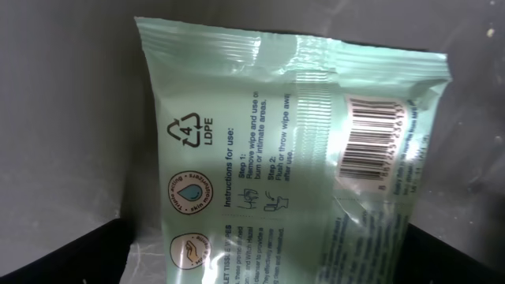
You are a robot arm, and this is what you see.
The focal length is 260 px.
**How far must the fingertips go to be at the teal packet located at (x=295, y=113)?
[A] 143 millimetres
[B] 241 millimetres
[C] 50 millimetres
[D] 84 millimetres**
[C] 50 millimetres

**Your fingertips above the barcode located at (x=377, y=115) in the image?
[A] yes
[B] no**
[B] no

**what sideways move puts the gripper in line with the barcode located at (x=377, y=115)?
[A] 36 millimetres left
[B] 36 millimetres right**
[B] 36 millimetres right

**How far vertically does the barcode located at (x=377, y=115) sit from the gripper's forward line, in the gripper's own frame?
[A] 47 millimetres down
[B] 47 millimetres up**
[B] 47 millimetres up

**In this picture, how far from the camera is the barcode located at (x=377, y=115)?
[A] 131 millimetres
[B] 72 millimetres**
[B] 72 millimetres

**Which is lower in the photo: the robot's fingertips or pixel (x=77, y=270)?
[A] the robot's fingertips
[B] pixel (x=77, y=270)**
[B] pixel (x=77, y=270)

